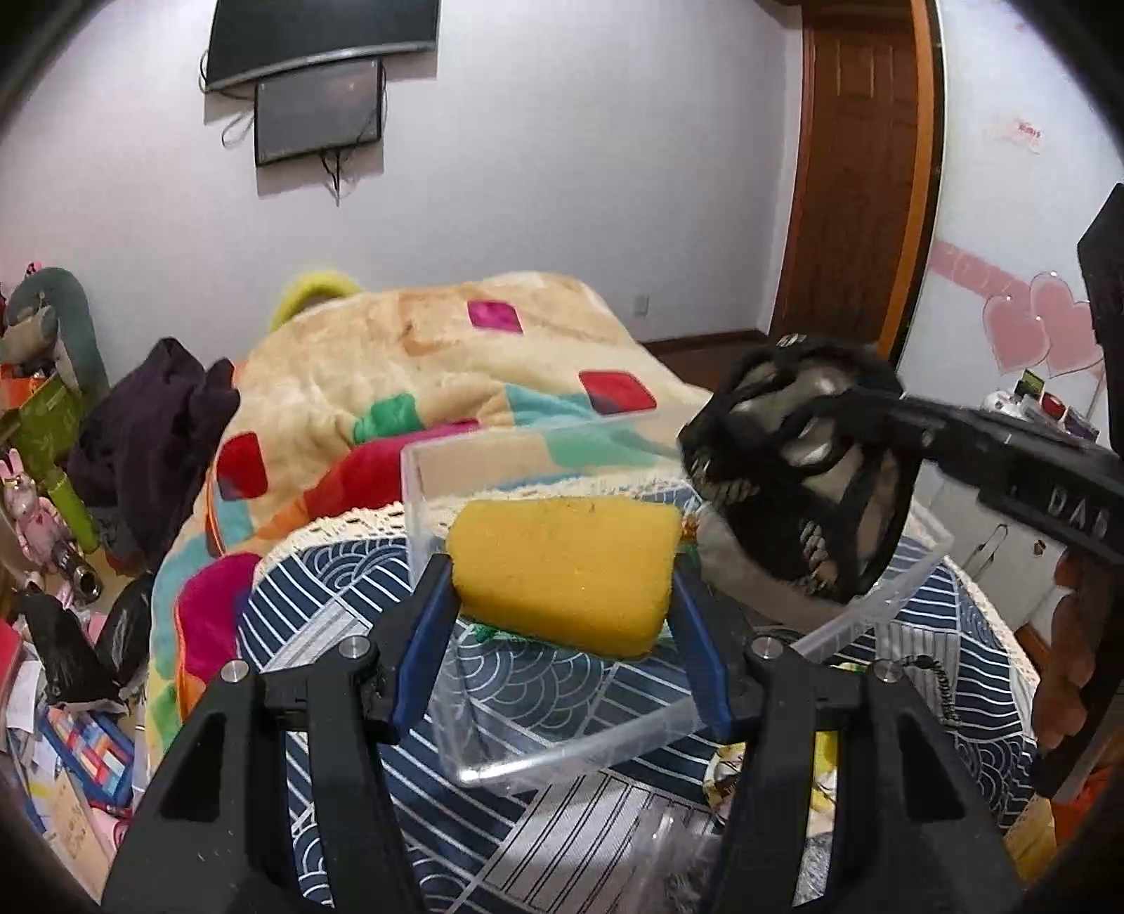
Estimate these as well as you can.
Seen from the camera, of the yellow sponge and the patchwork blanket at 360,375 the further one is the patchwork blanket.
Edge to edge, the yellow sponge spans four centimetres.
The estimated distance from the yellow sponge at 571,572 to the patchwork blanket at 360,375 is fifty-six centimetres.
